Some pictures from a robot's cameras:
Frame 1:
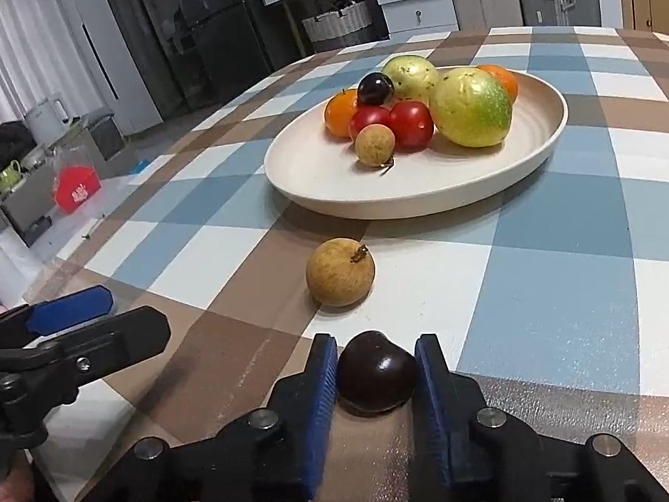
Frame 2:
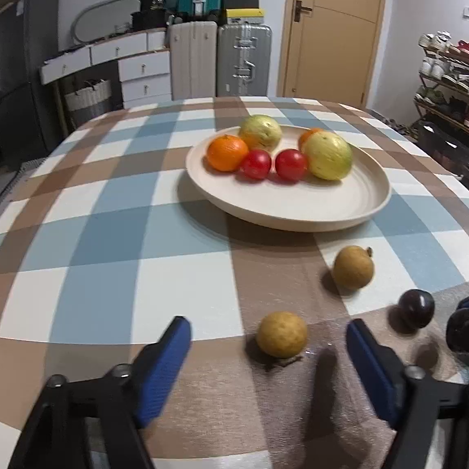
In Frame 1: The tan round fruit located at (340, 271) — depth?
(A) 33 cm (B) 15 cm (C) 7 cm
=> (B)
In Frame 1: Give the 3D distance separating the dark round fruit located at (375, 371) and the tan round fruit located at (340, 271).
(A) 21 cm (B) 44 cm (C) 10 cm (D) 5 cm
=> (D)
